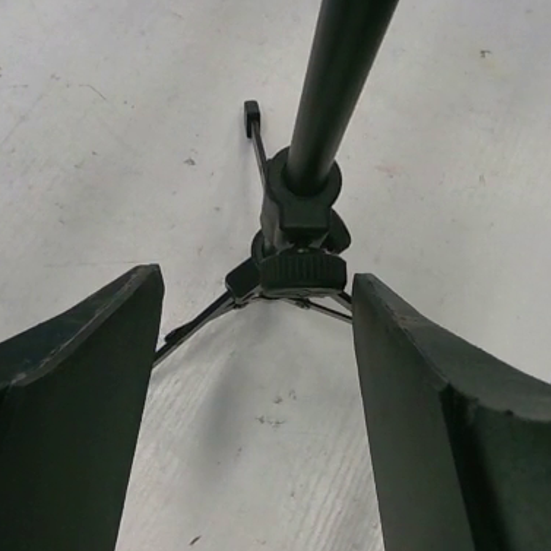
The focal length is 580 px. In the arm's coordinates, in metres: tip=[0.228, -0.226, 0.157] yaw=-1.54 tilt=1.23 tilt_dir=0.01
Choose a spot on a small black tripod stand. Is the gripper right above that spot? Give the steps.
Small black tripod stand: pixel (297, 268)
Where the gripper would land: (254, 283)
Error right in the image ≈ 0.010 m
Error up in the image ≈ 0.002 m
Image right, in the arm's axes = (cos(yaw), sin(yaw)) = (cos(-1.54), sin(-1.54)) = (0.031, -1.000)
Image up, in the arm's axes = (-sin(yaw), cos(yaw)) = (1.000, 0.031)
Move = error right × image right + error up × image up = 0.010 × (0.031, -1.000) + 0.002 × (1.000, 0.031) = (0.002, -0.010) m
New position = tip + move = (0.228, -0.226) + (0.002, -0.010) = (0.230, -0.236) m
Length of the move = √(0.002² + (-0.010)²) = 0.010 m
Lined up (within 0.02 m)? 0.010 < 0.02, so yes
